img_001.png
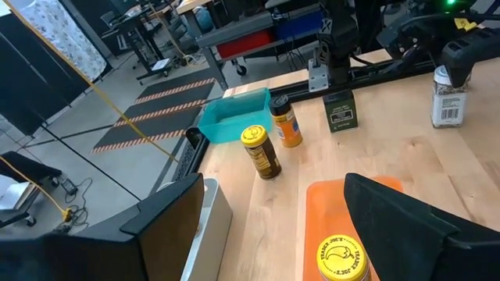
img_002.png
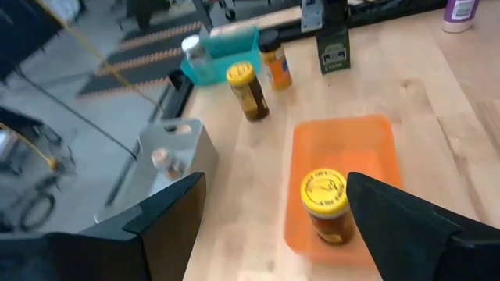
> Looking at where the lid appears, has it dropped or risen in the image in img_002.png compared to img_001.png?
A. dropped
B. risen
B
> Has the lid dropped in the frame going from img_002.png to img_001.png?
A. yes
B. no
A
